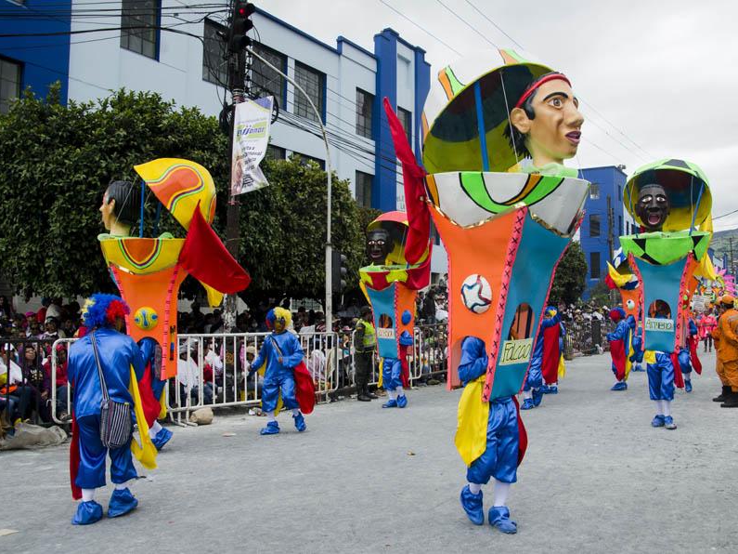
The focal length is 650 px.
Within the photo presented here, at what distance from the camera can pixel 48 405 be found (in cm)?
834

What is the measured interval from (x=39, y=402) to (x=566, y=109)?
7105mm

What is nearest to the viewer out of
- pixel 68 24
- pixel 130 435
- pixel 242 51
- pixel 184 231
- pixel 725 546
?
pixel 725 546

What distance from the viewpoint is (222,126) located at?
1238cm

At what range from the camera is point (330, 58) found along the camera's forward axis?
25809 mm

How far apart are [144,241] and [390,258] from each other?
5.23 meters

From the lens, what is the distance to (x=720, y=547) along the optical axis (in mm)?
4011

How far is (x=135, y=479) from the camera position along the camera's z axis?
5.60 metres

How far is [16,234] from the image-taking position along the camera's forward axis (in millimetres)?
12317

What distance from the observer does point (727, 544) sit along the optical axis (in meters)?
4.06

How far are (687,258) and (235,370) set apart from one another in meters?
6.75

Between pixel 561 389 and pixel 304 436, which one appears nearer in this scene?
pixel 304 436

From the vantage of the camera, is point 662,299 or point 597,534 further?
point 662,299

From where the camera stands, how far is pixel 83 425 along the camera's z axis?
4.88 m

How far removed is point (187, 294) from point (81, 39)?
7.70 m

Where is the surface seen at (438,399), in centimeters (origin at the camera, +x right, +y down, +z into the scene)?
(130, 228, 1211)

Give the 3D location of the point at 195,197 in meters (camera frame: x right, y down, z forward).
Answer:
(-2.15, -0.98, 8.10)

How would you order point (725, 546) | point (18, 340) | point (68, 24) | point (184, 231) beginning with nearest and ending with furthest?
point (725, 546) < point (18, 340) < point (184, 231) < point (68, 24)

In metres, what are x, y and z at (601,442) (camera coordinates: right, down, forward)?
(2.68, 1.91, 7.42)

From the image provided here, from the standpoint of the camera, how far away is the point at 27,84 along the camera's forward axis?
15.7 metres

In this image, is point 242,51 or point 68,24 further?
point 68,24

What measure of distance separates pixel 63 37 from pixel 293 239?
7.59 meters

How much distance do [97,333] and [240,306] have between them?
56.8 feet
